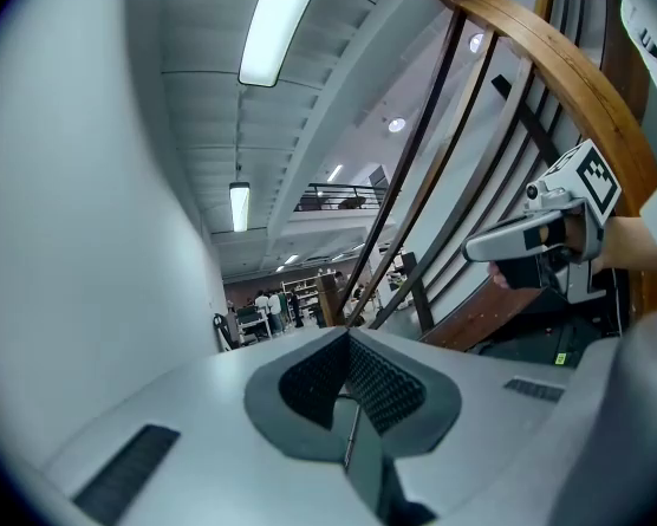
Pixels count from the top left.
* **point 407,117 range from camera:** 4.32 meters.
* **point 425,323 depth (from camera):** 2.37 meters.
* **depth to point 466,276:** 1.81 meters.
* **nearer the camera, point 410,313 or point 435,147:** Point 435,147.
* **d(point 407,117, point 248,148):** 5.65 meters.
* **point 435,147 to point 410,313 straight line:** 3.44 meters.
* **depth of point 248,148:** 1.45 meters.
